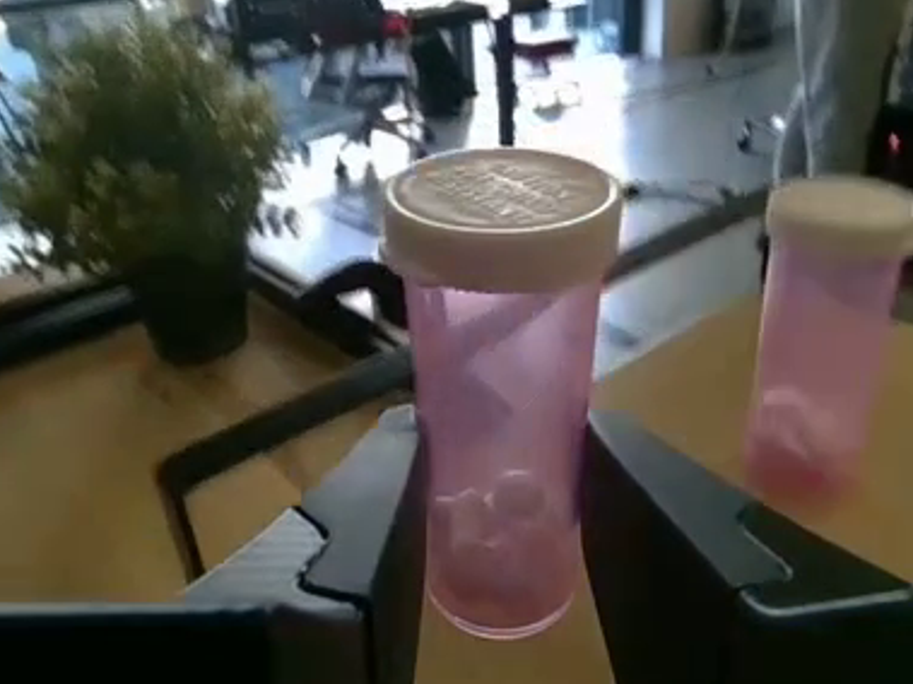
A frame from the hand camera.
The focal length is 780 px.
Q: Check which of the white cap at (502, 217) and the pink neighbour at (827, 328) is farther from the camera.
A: the pink neighbour
